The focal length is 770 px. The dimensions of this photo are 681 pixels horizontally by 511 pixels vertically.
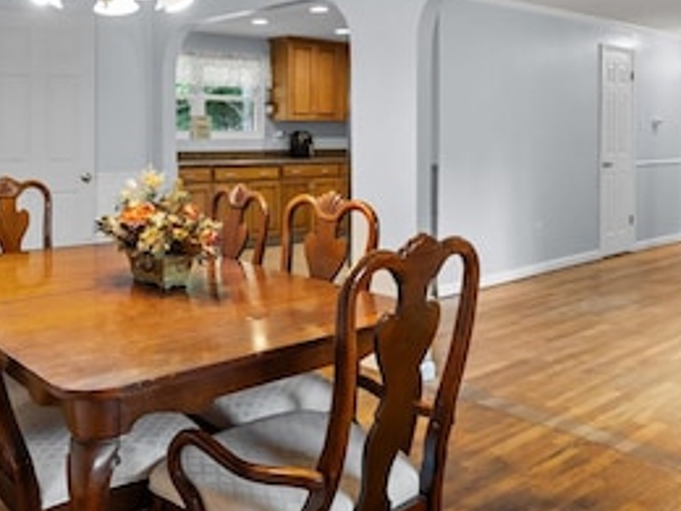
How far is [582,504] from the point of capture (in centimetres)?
282

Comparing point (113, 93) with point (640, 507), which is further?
point (113, 93)

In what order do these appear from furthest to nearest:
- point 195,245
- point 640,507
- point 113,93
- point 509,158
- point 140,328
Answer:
point 509,158 → point 113,93 → point 640,507 → point 195,245 → point 140,328

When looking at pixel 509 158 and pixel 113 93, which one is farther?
pixel 509 158

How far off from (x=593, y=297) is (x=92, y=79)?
12.8 feet

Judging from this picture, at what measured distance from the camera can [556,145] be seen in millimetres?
6954

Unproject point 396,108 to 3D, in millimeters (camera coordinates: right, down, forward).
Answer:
(273, -756, 3946)

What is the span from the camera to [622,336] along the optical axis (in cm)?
494

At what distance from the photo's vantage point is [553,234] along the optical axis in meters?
7.00

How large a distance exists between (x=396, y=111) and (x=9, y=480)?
8.88 feet

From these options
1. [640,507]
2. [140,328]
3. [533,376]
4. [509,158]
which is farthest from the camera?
[509,158]

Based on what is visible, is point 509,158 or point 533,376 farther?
point 509,158

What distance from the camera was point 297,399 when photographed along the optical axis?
2327 mm

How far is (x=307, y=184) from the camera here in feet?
27.8

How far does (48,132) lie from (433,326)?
4071 mm

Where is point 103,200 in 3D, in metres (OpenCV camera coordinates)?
(-1.71, -0.40, 5.40)

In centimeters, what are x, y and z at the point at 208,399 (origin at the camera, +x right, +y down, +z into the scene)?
(-30, 31, 173)

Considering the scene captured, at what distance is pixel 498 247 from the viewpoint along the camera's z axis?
6.39m

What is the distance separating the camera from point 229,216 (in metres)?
3.14

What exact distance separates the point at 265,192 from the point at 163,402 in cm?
631

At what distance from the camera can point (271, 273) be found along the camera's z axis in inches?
106

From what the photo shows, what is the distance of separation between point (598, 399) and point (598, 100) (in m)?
4.30

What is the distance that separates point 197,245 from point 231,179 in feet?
17.5
